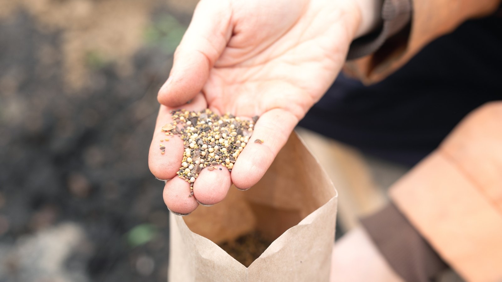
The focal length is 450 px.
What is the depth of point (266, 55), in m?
0.41
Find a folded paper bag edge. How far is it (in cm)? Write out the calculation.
Location: (270, 249)
Edges: (196, 249), (335, 203)
Size in the image = sqrt((335 - 196)^2 + (249 - 203)^2) = 146 px
Physical size ≈ 9.5 cm
Distance from the camera = focal length * physical size / size in the image = 450 * 9.5 / 146 = 29.3 cm
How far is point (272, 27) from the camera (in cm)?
39.7
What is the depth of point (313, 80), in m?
0.39
